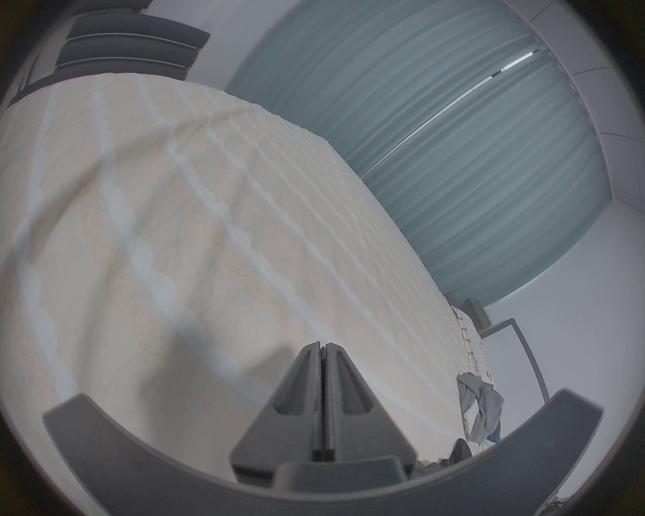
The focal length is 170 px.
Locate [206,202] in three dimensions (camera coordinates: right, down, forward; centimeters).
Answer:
(-9.9, -4.7, 12.9)

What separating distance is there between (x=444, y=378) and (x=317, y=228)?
47.6cm

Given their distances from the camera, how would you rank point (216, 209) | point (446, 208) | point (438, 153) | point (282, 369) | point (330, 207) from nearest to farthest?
point (282, 369) < point (216, 209) < point (330, 207) < point (438, 153) < point (446, 208)

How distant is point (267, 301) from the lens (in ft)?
0.417

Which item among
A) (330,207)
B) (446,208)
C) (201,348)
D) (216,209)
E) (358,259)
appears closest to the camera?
(201,348)

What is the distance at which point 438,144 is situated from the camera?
92.5 cm

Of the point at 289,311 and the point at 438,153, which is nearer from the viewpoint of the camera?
the point at 289,311

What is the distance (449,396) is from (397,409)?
1.010 ft

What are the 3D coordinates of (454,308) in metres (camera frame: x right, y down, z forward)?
(1.050, 0.401, 1.140)

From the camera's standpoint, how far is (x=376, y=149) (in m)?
1.089

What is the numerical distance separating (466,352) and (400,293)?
0.934 metres

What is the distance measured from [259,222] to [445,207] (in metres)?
1.392

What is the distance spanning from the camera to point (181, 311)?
0.080 m

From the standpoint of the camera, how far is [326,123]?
1.107 m

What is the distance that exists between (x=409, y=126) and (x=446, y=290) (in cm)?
139.1

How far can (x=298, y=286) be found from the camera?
15.9 centimetres

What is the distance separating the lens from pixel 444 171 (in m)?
0.992

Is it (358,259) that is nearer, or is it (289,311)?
(289,311)

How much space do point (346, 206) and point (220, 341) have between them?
386 mm

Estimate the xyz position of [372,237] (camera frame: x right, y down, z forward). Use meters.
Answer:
(0.129, -0.050, 0.429)

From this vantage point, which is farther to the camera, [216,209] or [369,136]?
[369,136]

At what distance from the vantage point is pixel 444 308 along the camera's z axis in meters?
0.842

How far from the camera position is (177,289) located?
8.4 cm
